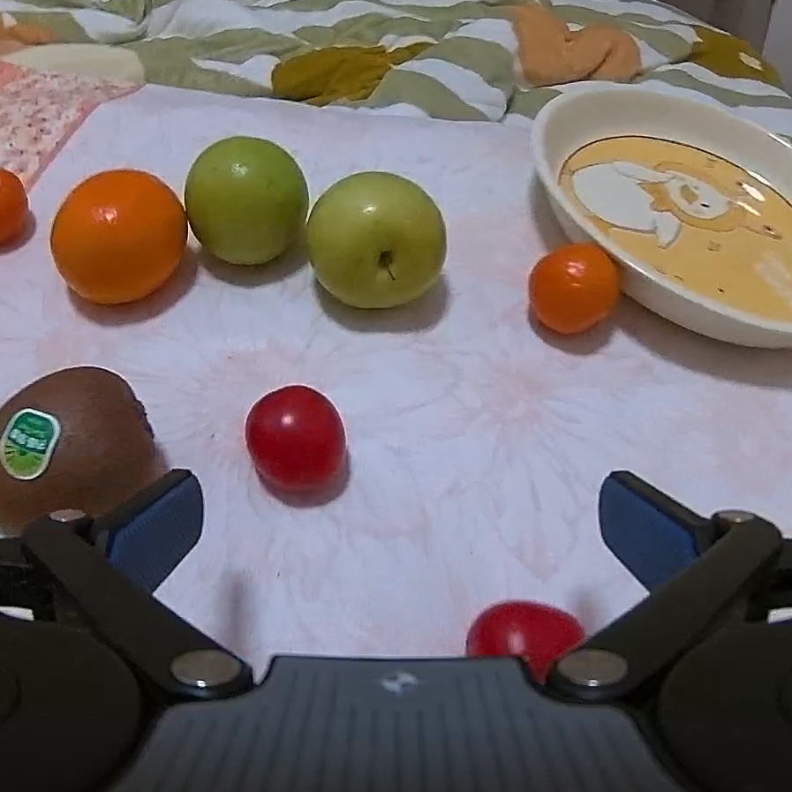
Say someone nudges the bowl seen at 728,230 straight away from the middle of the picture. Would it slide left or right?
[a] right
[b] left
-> [a]
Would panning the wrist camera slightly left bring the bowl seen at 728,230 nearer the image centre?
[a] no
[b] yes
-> [a]
